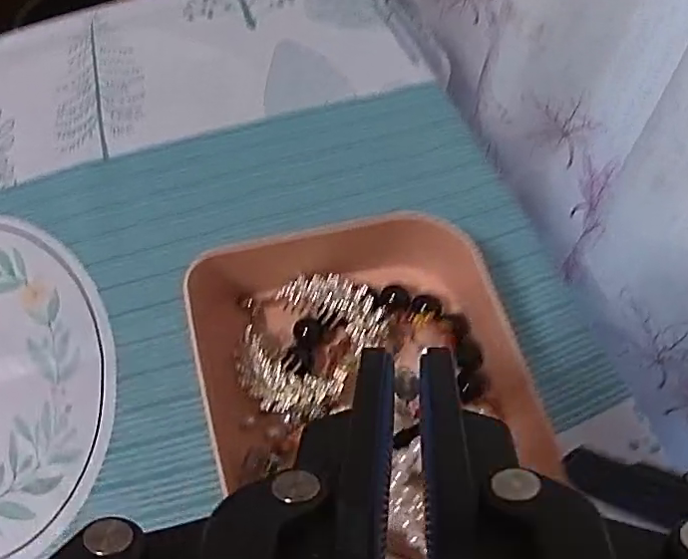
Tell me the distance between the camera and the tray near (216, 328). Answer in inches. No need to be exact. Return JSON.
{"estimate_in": 11}

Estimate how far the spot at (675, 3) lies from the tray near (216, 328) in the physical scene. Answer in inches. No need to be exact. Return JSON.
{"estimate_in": 14}

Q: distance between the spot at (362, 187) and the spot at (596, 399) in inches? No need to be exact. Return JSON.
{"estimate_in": 7}

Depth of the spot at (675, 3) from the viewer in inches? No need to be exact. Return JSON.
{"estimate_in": 13}

